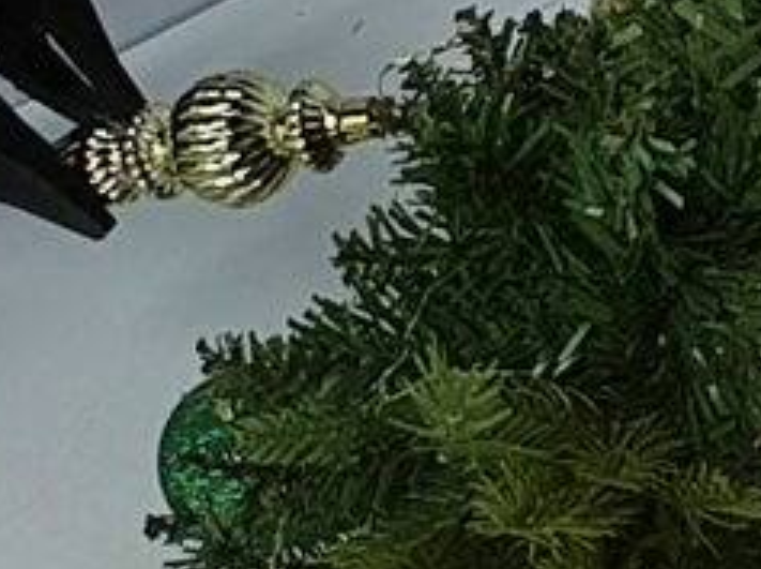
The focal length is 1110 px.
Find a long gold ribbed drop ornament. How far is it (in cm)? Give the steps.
Location: (242, 133)
Edge pixels: (209, 79), (262, 196)
Apparent span = sqrt((262 - 209)^2 + (196 - 79)^2) = 128 px
Physical span: about 3.7 cm
Distance from the camera = focal length * physical span / apparent span = 1110 * 3.7 / 128 = 32.1 cm
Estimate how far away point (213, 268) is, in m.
0.631
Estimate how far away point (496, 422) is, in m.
0.156
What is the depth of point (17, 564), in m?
0.509
